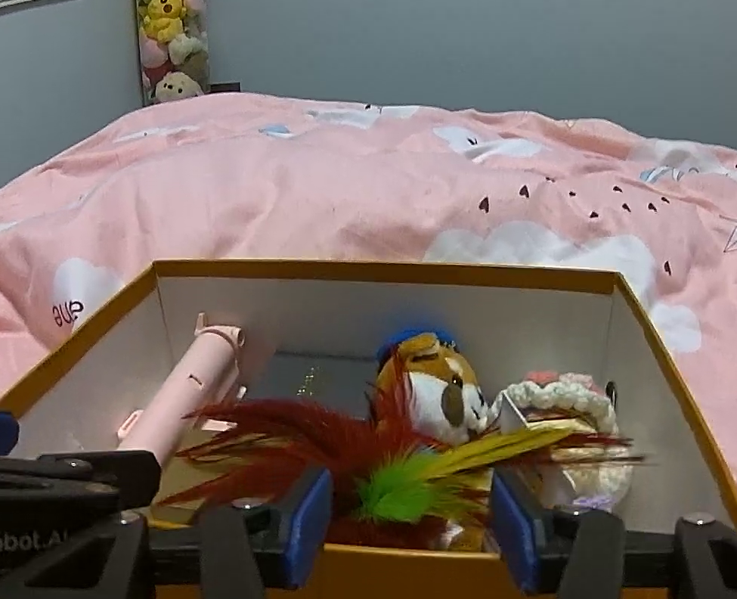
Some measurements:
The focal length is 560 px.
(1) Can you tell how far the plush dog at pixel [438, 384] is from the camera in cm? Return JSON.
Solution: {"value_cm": 28.9}
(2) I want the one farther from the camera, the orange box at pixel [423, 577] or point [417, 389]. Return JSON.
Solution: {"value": "point [417, 389]"}
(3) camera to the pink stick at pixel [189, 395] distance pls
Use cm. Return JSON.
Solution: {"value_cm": 30.2}
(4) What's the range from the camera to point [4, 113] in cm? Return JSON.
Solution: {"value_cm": 137.2}
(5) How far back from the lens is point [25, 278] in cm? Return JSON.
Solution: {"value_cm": 42.8}
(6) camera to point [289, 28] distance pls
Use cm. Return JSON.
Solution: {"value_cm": 189.9}
